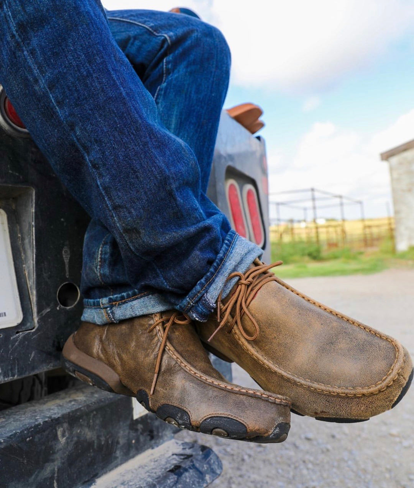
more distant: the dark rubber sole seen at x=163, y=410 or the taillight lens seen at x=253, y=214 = taillight lens
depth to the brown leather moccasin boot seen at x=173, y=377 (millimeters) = 855
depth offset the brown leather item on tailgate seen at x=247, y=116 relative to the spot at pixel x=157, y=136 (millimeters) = 629
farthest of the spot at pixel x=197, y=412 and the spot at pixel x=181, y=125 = spot at pixel x=181, y=125
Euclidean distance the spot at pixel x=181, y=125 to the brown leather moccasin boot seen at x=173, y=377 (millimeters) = 368
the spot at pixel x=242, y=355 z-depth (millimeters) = 882
